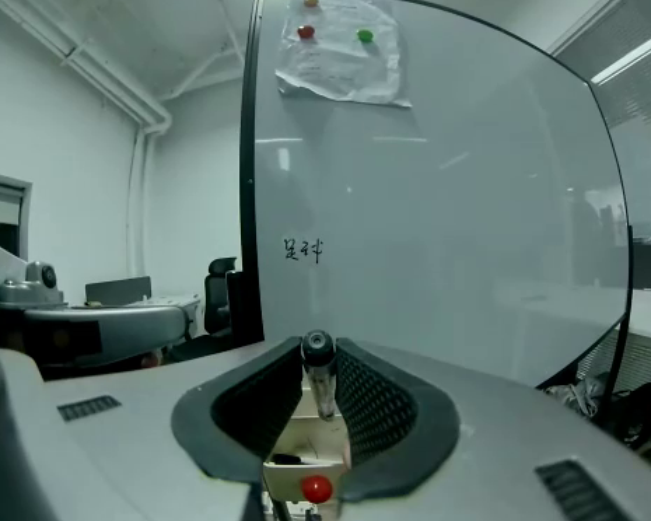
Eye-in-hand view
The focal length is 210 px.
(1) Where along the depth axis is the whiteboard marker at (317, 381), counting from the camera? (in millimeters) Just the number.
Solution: 108
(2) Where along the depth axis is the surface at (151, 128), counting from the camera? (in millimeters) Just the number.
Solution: 1784
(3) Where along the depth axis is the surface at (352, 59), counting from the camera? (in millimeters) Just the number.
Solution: 250
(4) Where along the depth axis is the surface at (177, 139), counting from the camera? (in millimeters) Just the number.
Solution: 1999
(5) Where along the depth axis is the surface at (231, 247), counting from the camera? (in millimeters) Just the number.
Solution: 2120
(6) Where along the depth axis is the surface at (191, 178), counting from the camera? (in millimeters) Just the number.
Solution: 2047
